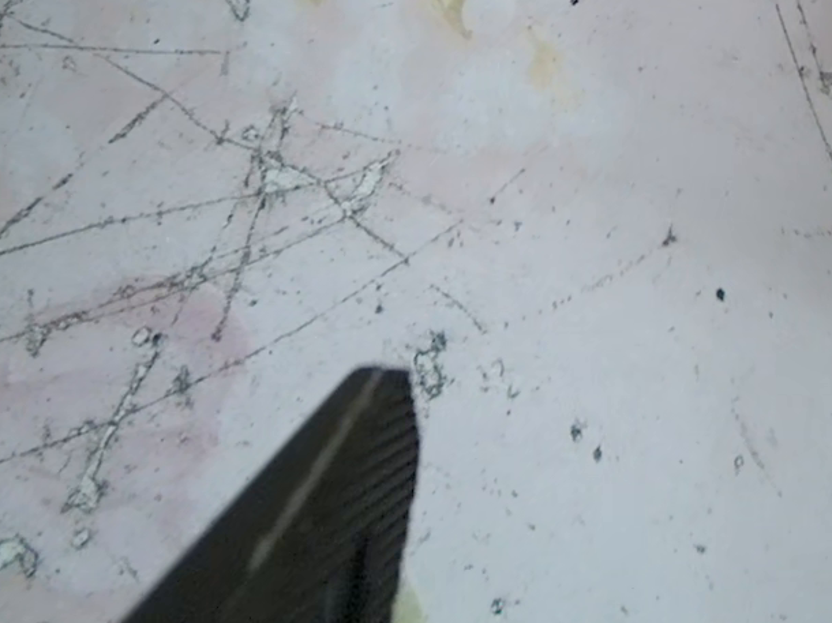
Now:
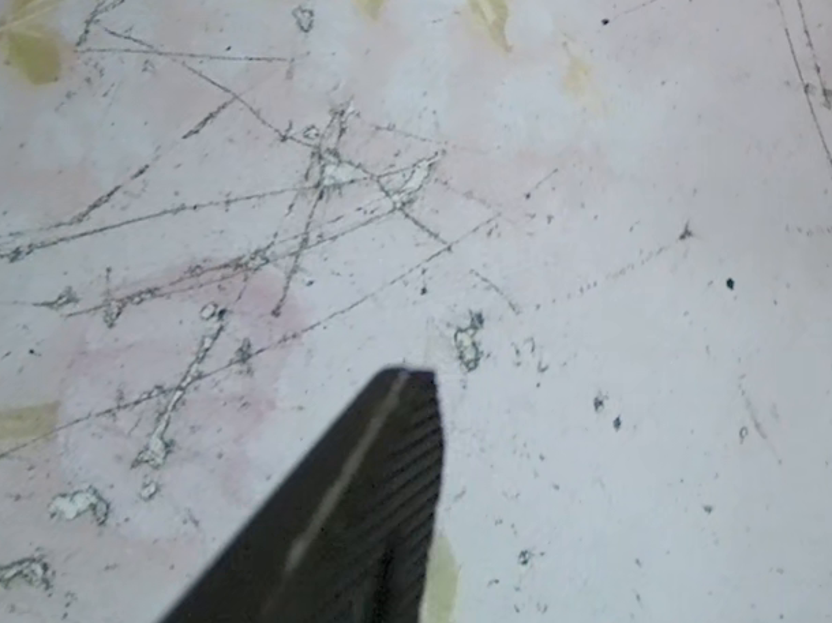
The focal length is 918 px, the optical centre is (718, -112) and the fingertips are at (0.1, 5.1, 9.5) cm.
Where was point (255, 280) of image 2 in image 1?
[193, 300]
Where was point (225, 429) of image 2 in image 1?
[163, 467]
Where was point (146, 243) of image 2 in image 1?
[71, 261]
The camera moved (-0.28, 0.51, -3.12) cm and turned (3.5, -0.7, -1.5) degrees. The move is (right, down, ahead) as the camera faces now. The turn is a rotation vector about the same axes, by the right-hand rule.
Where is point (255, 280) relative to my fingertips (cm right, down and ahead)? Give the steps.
In image 1: (193, 300)
Lens distortion: small
With the camera's turn undone = (193, 300) rotated by (-3.5, 0.7, 1.5) degrees = (181, 352)
Shift in x = 181 - 255 = -74 px
Pixels from centre = 181 - 718 = -537 px
Depth = (focal length * move right - pixels from centre * move ahead) / shift = (918 * (-0.28) - (-537) * (-3.12)) / (-74) = (-257.04 - 1675.44) / (-74) = -1932.48 / (-74) = 26.1 cm
Right of the camera ~ -13.1 cm
Down from the camera ~ 10.5 cm
Offset = (right, down, depth) - fingertips = (-13.1, 10.5, 26.1) - (0.1, 5.1, 9.5) = (-13.2, 5.4, 16.6) cm
Between the fingers? no
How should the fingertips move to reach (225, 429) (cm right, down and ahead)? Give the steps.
In image 1: (163, 467)
Lens distortion: small
With the camera's turn undone = (163, 467) rotated by (-3.5, 0.7, 1.5) degrees = (140, 528)
Shift in y = 528 - 429 = 99 px
Pixels from centre = 528 - (-112) = 640 px
Depth = (focal length * move down - pixels from centre * move ahead) / shift = (918 * 0.51 - 640 * (-3.12)) / 99 = (468.18 - (-1996.8)) / 99 = 2464.98 / 99 = 24.9 cm
Right of the camera ~ -13.4 cm
Down from the camera ~ 13.7 cm
Offset = (right, down, depth) - fingertips = (-13.4, 13.7, 24.9) - (0.1, 5.1, 9.5) = (-13.5, 8.6, 15.4) cm
Between the fingers? no
